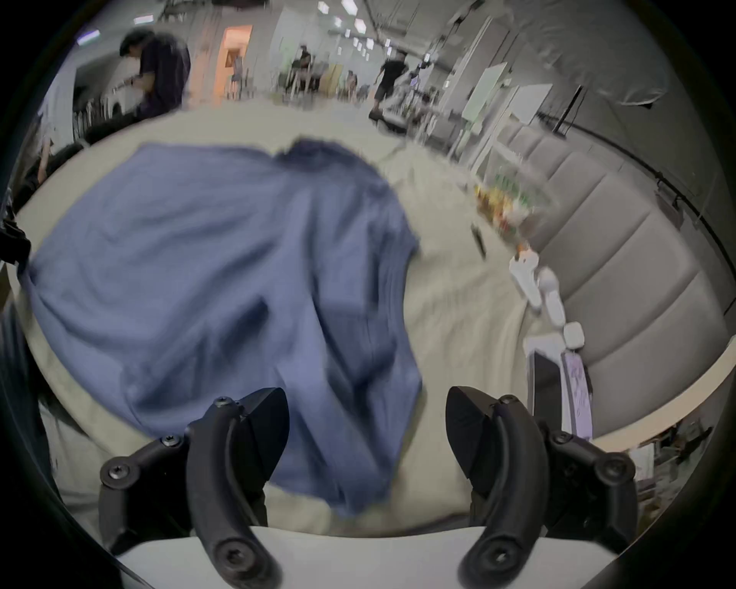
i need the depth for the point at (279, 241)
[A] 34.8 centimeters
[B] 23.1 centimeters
B
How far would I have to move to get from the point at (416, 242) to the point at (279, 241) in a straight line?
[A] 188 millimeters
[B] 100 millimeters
A
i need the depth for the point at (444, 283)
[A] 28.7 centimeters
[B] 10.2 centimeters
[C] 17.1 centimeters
A
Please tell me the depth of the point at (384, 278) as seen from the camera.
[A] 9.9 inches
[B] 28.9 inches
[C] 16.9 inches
A
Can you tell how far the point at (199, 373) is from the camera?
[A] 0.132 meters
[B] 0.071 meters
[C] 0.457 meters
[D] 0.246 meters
A
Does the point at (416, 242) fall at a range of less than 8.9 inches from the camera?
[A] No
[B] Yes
A
